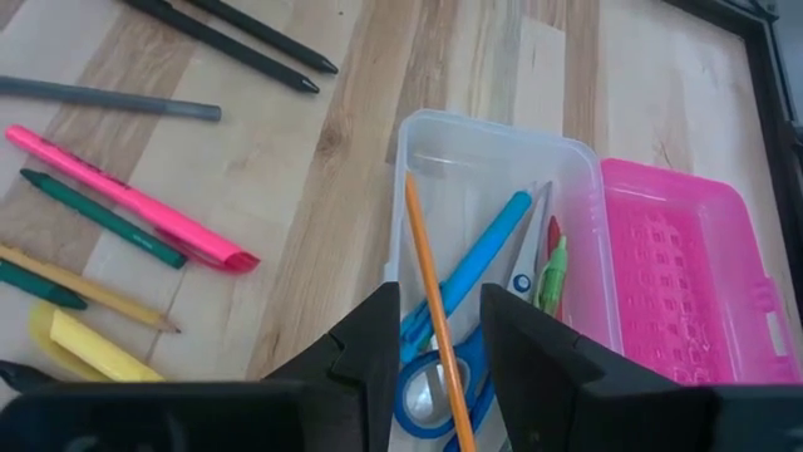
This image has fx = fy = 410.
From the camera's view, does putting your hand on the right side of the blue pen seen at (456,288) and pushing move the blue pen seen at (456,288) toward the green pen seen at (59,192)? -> Yes.
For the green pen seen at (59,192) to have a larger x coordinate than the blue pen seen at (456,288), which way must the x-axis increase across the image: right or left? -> Left.
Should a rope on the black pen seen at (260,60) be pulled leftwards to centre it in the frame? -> No.
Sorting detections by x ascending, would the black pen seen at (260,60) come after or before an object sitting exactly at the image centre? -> Before.
